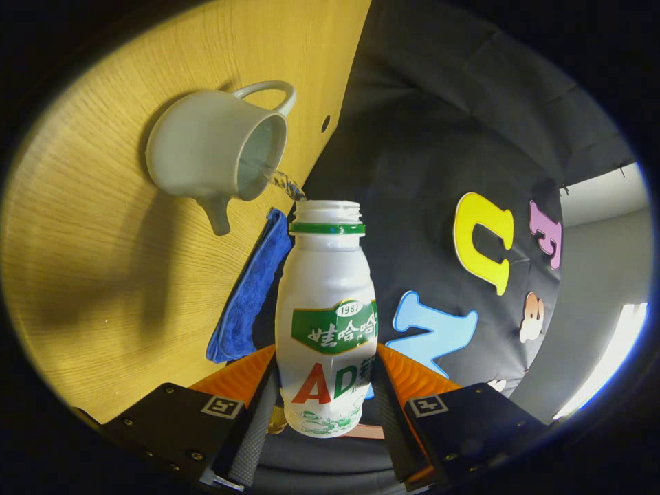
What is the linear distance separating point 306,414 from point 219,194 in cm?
14.7

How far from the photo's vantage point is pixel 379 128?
0.544 meters

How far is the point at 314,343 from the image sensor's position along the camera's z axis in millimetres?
92

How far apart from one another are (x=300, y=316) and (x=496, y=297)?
2.319 feet

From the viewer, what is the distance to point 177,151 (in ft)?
0.220

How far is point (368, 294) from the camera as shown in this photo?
0.335 feet

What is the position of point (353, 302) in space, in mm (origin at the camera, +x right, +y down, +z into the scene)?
(11, 28, 96)

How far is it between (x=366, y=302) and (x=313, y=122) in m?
0.421

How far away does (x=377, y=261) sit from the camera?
1.767 ft

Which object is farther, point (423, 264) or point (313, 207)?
point (423, 264)

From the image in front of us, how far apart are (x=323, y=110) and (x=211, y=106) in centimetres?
42.6

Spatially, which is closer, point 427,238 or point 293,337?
point 293,337

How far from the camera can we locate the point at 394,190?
588 mm

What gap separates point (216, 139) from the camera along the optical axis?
6.7 cm

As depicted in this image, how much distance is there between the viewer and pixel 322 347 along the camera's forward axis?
0.092 metres

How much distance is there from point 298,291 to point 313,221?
0.119 feet

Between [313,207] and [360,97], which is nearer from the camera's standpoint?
[313,207]

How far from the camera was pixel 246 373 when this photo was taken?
90 mm

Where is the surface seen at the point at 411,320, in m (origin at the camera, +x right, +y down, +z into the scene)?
(0.204, 0.203, 0.496)

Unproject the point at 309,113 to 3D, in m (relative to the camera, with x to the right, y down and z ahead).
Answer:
(-0.034, -0.277, 0.329)

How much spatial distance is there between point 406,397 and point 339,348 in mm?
42
